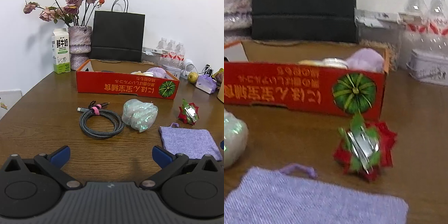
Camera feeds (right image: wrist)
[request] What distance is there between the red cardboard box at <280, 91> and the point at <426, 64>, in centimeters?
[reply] Approx. 37.5 centimeters.
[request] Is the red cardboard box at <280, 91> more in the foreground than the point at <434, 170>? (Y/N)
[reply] N.
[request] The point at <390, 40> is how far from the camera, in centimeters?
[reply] Approx. 64.6 centimeters.
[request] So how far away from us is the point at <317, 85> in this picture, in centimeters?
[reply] Approx. 37.7 centimeters.
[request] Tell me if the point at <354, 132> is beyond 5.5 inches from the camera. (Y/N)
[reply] Y.
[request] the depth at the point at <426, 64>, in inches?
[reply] Approx. 24.1 inches.
